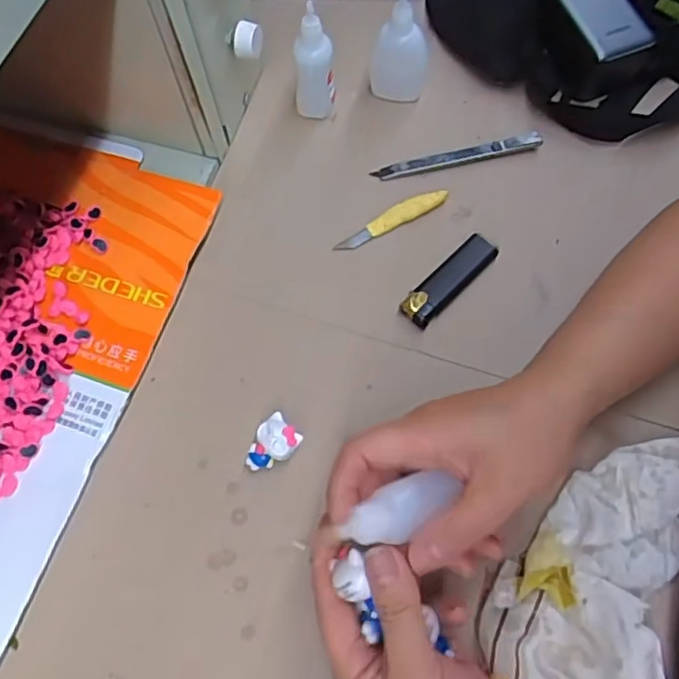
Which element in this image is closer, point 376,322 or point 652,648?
point 652,648

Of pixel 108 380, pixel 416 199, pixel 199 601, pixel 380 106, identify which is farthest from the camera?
pixel 380 106

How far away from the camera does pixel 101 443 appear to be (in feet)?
1.334

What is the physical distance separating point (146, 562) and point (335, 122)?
0.354 metres

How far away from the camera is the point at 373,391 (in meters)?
0.429

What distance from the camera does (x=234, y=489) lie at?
1.333ft

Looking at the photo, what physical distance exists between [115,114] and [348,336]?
0.813 ft

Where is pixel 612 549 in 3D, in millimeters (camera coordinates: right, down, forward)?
(152, 116, 369)

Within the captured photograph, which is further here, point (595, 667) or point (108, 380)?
point (108, 380)

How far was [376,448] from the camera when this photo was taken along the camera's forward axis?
304 mm

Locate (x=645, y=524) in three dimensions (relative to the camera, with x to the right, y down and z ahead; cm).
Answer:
(17.8, 10.6, 38.3)

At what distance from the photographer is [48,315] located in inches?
17.08

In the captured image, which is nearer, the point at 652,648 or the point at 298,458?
the point at 652,648

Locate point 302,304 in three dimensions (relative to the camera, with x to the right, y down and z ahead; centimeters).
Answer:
(-2.6, -2.5, 45.2)

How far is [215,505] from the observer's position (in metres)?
0.403

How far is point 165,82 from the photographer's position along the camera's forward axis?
434 millimetres

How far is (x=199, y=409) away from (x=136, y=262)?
113 mm

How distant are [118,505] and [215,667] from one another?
10.8cm

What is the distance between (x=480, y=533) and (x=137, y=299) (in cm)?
27.3

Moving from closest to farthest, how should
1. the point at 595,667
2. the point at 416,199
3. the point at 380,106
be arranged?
the point at 595,667 < the point at 416,199 < the point at 380,106

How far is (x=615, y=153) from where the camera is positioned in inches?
19.66

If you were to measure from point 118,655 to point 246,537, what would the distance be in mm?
92

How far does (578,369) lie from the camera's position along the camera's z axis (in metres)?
0.330
